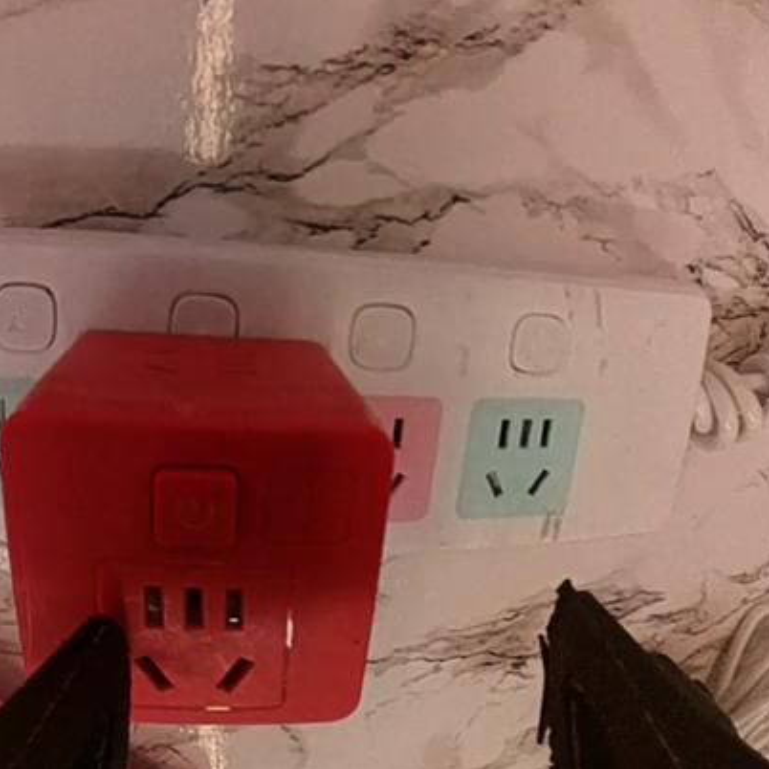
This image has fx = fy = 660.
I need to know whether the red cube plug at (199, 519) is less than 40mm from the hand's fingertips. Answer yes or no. yes
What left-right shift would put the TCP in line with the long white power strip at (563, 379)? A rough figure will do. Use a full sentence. The side-to-side move that centers the gripper on the long white power strip at (563, 379) is 64mm right.
